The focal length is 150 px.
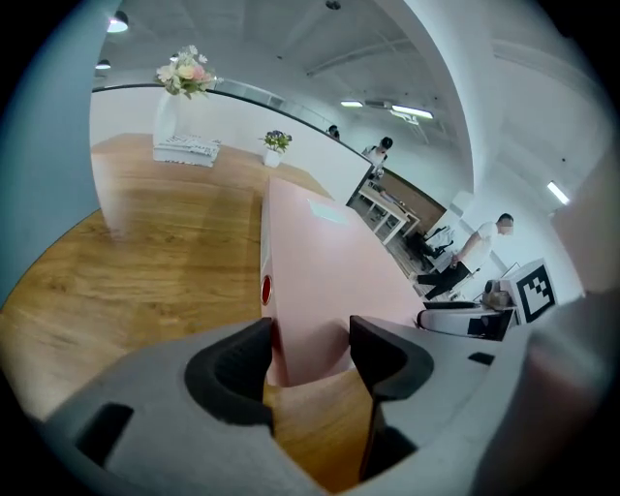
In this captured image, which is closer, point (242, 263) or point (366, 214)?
point (242, 263)

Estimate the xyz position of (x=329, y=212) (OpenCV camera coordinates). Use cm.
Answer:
(3.1, -5.2, 22.3)

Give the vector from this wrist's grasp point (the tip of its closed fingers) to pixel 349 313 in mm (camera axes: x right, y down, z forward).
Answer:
(24, 2, 1)

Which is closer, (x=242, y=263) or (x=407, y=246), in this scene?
(x=242, y=263)

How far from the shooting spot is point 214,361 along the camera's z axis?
0.042 metres

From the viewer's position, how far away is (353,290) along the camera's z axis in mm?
127

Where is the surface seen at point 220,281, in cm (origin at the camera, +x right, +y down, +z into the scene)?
(-10.0, 4.0, 14.6)

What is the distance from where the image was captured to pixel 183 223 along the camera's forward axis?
17.1cm

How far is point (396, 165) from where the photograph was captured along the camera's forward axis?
389.7 centimetres

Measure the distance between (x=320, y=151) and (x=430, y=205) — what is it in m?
4.279

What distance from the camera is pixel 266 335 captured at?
78 millimetres

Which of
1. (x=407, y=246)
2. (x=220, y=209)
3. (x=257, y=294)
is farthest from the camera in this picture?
(x=407, y=246)

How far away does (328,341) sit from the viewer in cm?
9.3

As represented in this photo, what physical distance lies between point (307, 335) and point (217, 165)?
0.485 meters

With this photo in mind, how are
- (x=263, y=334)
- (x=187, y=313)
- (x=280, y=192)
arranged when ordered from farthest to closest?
(x=280, y=192) → (x=187, y=313) → (x=263, y=334)

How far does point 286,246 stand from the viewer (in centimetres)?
13.0

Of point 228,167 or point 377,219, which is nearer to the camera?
point 228,167

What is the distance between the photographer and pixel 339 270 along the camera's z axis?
136 millimetres

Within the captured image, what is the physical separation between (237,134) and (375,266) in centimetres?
77.3

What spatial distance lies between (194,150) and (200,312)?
41.7 centimetres

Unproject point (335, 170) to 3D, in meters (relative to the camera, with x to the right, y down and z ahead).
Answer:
(0.164, -0.482, 0.868)

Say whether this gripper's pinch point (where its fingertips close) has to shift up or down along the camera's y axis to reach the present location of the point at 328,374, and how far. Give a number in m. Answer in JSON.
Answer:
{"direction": "down", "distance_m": 0.029}

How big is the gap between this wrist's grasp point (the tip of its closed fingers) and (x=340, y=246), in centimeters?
7.7

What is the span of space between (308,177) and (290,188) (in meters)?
0.541

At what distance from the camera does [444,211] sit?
3.078 m

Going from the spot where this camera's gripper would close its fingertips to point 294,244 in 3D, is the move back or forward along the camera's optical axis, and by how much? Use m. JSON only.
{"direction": "forward", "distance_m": 0.024}
